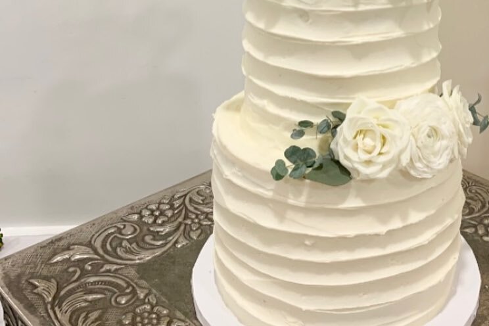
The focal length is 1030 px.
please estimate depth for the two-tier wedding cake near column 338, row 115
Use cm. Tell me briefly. Depth: 82.0cm.
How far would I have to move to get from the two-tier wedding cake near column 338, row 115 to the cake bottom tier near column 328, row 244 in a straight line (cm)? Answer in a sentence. They're about 10.8cm apart.
